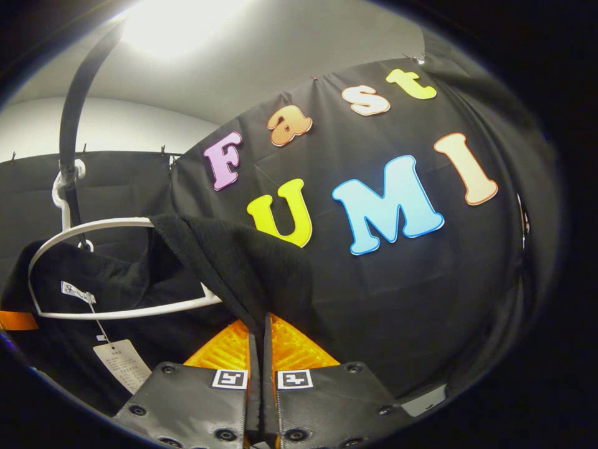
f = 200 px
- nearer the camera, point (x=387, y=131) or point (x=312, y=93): Point (x=387, y=131).
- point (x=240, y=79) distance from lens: 74.0 inches.
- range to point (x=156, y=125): 81.9 inches.
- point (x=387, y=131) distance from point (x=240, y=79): 94.3 inches.
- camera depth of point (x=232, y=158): 39.9 inches.
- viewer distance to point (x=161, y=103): 77.2 inches.
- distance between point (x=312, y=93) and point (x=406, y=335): 49.0 inches.
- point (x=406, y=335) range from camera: 20.1 inches.
